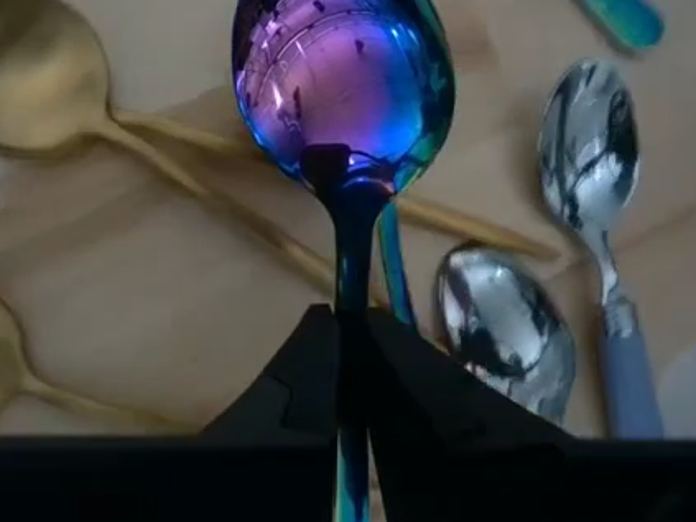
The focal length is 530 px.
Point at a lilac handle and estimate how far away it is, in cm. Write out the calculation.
Location: (634, 409)
Endpoints: (603, 373), (648, 366)
Span in pixels = √((648 - 603)² + (373 - 366)²) = 46 px
Actual span ≈ 1.4 cm
Depth = focal length × actual span / span in pixels = 530 × 1.4 / 46 = 16.1 cm
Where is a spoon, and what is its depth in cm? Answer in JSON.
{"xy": [589, 145], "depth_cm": 16.0}
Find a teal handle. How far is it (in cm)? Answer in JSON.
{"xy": [616, 5], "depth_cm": 18.1}
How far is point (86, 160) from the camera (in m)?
0.144
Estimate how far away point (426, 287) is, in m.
0.160
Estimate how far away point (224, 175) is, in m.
0.151
